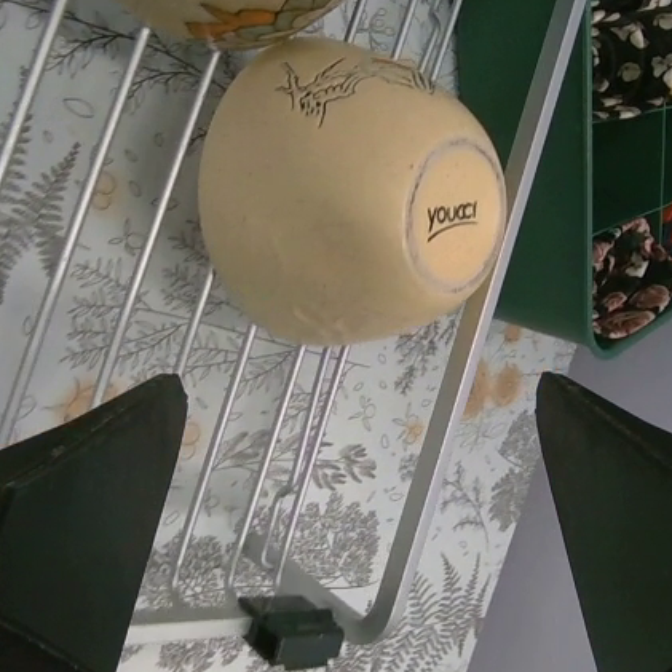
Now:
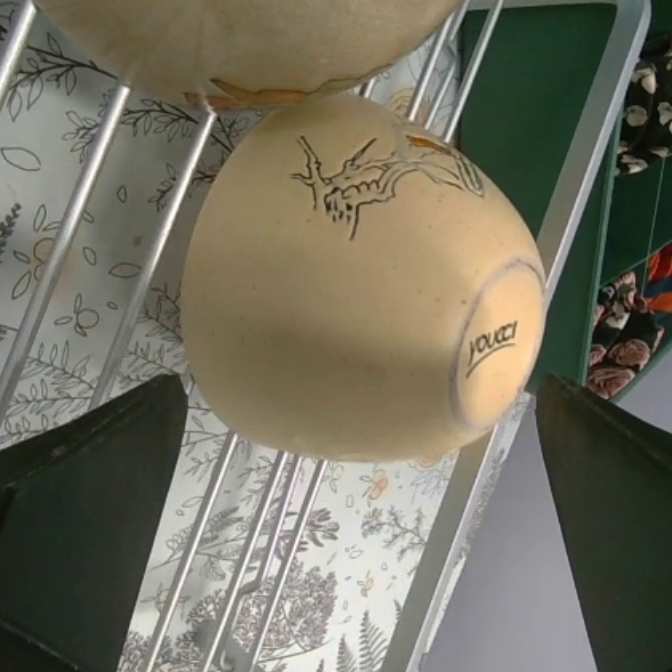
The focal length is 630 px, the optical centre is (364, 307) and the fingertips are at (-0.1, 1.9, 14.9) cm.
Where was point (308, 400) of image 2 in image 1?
[298, 264]
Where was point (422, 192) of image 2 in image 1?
[377, 89]
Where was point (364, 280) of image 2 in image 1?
[330, 155]
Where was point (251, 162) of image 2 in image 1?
[246, 85]
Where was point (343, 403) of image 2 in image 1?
[325, 262]
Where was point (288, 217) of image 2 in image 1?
[272, 118]
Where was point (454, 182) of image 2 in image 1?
[406, 83]
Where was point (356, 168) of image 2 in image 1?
[326, 78]
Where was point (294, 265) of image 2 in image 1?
[277, 152]
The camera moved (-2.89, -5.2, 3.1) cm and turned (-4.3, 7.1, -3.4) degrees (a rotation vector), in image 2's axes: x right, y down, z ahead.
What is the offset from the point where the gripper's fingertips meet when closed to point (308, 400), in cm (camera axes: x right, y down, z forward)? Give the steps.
Match in image 1: (298, 264)
Lens distortion: small
With the camera's turn undone = (298, 264) rotated by (4.3, -7.1, 3.4) degrees = (221, 208)
Parallax in y = 208 - 400 = -192 px
Pixels from centre = 208 - 307 = -99 px
Depth = (focal length * move down - pixels from centre * move ahead) / parallax = (630 * (-5.2) - (-99) * 3.1) / (-192) = (-3276 - (-306.9)) / (-192) = -2969.1 / (-192) = 15.5 cm
Right of the camera = (x - centre x) * depth / focal length = (308 - 364) * 15.5 / 630 = -1.4 cm
Down from the camera = (y - centre y) * depth / focal length = (400 - 307) * 15.5 / 630 = 2.3 cm
Offset = (right, down, depth) - fingertips = (-1.4, 2.3, 15.5) - (-0.1, 1.9, 14.9) = (-1.3, 0.4, 0.6) cm
Would the fingertips close on that exact spot? yes
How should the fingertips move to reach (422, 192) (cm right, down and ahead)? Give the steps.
Match in image 1: (377, 89)
Lens distortion: small
With the camera's turn undone = (377, 89) rotated by (4.3, -7.1, 3.4) degrees = (313, 32)
Parallax in y = 32 - 192 = -160 px
Pixels from centre = 32 - 307 = -275 px
Depth = (focal length * move down - pixels from centre * move ahead) / parallax = (630 * (-5.2) - (-275) * 3.1) / (-160) = (-3276 - (-852.5)) / (-160) = -2423.5 / (-160) = 15.1 cm
Right of the camera = (x - centre x) * depth / focal length = (422 - 364) * 15.1 / 630 = 1.4 cm
Down from the camera = (y - centre y) * depth / focal length = (192 - 307) * 15.1 / 630 = -2.8 cm
Offset = (right, down, depth) - fingertips = (1.4, -2.8, 15.1) - (-0.1, 1.9, 14.9) = (1.5, -4.7, 0.2) cm
Would the fingertips close on that exact spot? no
